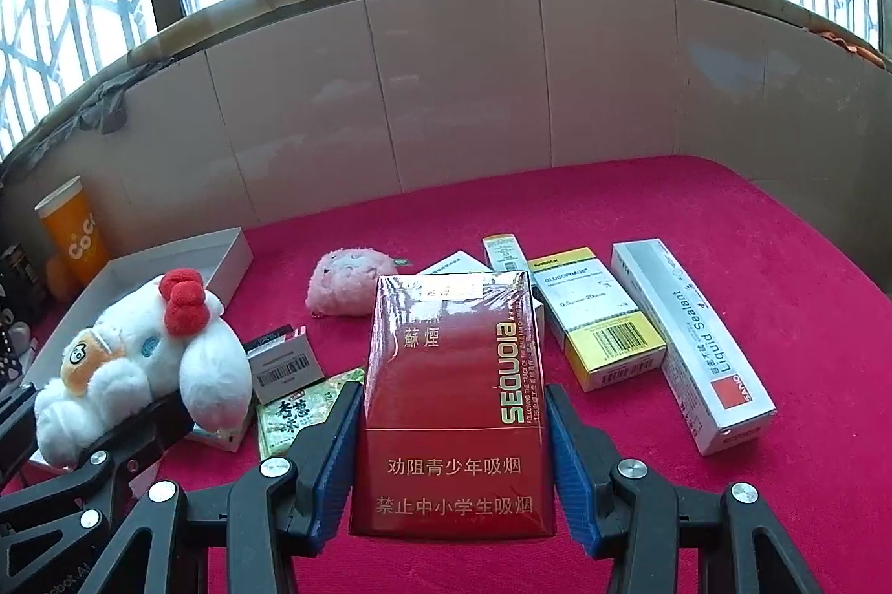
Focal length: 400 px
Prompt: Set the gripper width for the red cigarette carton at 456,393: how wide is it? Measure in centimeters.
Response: 5.0 cm

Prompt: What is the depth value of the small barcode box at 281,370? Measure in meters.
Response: 0.238 m

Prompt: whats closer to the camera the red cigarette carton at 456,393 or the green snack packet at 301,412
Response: the red cigarette carton

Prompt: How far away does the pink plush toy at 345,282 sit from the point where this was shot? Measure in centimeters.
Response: 28.7 cm

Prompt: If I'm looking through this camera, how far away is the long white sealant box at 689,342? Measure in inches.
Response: 8.0 in

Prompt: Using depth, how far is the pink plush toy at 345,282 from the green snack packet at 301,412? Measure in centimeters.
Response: 10.2 cm

